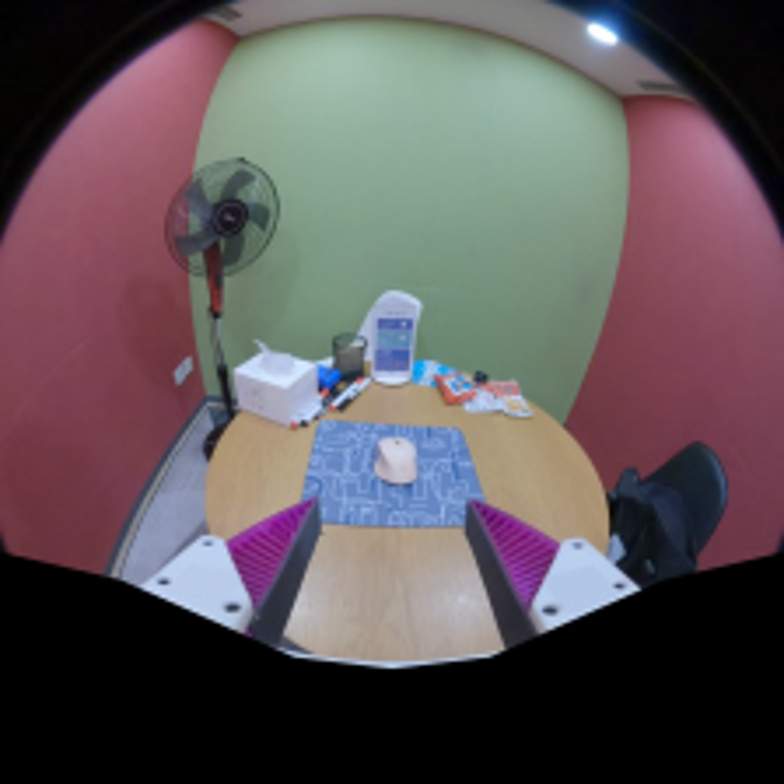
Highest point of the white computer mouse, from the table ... 4.8 cm
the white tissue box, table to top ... 9.3 cm
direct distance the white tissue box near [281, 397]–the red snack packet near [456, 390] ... 41.5 cm
